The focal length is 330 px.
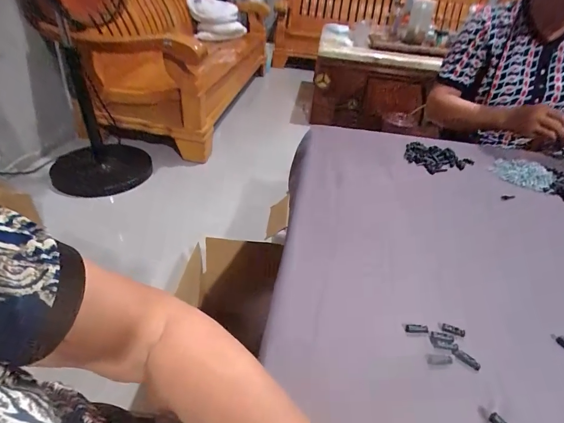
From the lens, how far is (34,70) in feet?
4.398

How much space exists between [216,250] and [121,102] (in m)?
1.166

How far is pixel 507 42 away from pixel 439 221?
646 millimetres

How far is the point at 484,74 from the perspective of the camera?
0.972 m

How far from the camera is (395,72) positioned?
2.166m

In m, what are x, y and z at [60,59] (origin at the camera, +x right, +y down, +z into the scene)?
(-0.896, -0.614, 1.337)

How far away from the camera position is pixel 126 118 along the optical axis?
166.5cm

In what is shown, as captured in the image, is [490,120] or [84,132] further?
[84,132]

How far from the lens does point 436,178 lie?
77.6 cm

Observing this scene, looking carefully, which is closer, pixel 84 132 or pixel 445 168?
pixel 445 168

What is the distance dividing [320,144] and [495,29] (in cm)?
61.4

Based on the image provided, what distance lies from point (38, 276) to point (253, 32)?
2.822 meters

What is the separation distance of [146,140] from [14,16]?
2.265 ft

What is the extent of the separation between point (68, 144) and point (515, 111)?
175.9cm

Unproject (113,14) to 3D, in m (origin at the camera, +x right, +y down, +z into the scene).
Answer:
(-0.729, -0.850, 1.427)

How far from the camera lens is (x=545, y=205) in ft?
2.146

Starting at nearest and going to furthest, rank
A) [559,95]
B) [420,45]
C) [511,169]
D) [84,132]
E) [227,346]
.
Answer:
1. [227,346]
2. [511,169]
3. [559,95]
4. [84,132]
5. [420,45]

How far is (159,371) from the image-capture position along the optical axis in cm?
27.8

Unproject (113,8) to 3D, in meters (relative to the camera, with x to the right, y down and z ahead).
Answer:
(-0.716, -0.860, 1.402)

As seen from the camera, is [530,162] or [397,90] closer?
[530,162]

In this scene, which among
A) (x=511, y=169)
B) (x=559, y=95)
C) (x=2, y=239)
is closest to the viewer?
(x=2, y=239)

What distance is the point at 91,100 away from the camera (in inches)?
56.05

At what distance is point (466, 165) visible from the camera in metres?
0.771
